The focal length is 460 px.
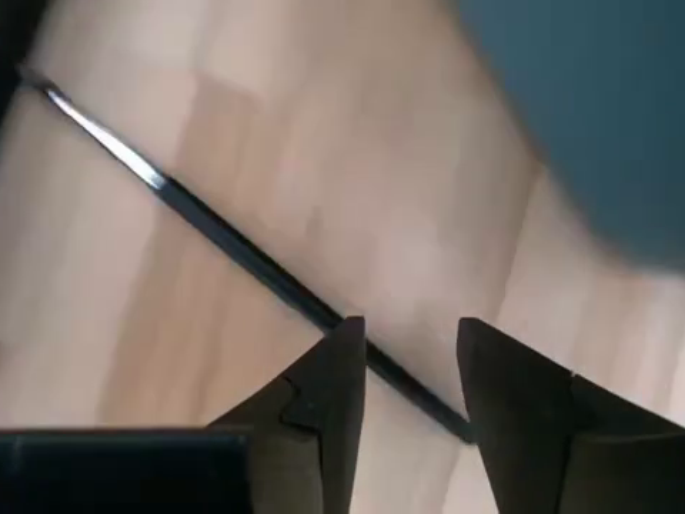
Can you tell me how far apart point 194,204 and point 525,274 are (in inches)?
3.47

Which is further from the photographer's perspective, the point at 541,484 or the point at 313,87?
the point at 313,87

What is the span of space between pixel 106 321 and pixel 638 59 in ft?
0.41

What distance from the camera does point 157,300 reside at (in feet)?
0.38

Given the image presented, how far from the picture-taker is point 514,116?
12.4cm

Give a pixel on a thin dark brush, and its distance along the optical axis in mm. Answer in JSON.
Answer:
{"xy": [197, 222], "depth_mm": 115}

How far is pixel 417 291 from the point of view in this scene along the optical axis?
0.396 feet

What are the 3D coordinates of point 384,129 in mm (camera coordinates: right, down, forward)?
(11, -34, 121)

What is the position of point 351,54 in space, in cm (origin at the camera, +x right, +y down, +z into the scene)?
(0.3, -5.3, 12.1)

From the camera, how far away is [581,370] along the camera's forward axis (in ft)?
0.41

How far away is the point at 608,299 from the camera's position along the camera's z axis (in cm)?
12.5

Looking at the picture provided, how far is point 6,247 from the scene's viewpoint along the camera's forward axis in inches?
4.43

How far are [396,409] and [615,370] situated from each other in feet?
0.21

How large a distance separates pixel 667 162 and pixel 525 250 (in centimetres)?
4.6

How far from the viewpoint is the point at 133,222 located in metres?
0.12

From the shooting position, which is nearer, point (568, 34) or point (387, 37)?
point (568, 34)

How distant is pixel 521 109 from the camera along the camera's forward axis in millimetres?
119

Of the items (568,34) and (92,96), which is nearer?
(568,34)
